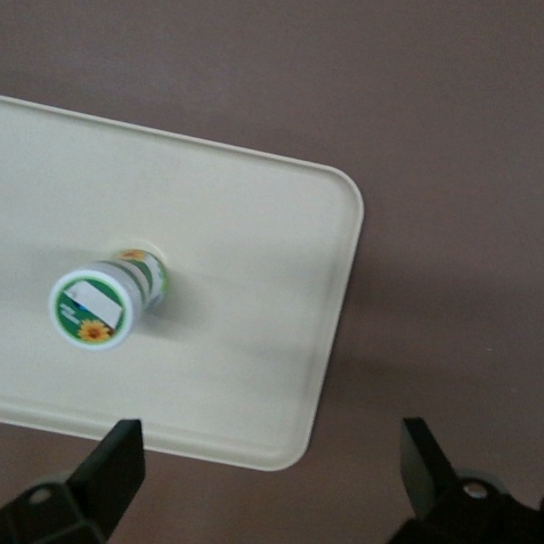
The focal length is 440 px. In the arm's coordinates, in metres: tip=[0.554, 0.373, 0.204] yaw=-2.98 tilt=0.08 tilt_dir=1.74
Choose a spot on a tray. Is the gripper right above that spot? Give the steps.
Tray: at (43, 191)
Spot straight below the gripper: (290, 282)
Offset right in the image ≈ -0.192 m
Offset up in the image ≈ 0.079 m
Image right, in the arm's axes = (cos(yaw), sin(yaw)) = (cos(-2.98), sin(-2.98)) = (-0.987, -0.161)
Image up, in the arm's axes = (-sin(yaw), cos(yaw)) = (0.161, -0.987)
Move = offset right × image right + offset up × image up = -0.192 × (-0.987, -0.161) + 0.079 × (0.161, -0.987) = (0.202, -0.047) m
Goal = tip + move = (0.554, 0.373) + (0.202, -0.047) = (0.756, 0.326) m
Distance to move = √(0.202² + (-0.047)²) = 0.207 m
Lined up (within 0.02 m)? 0.207 ≥ 0.02, so no
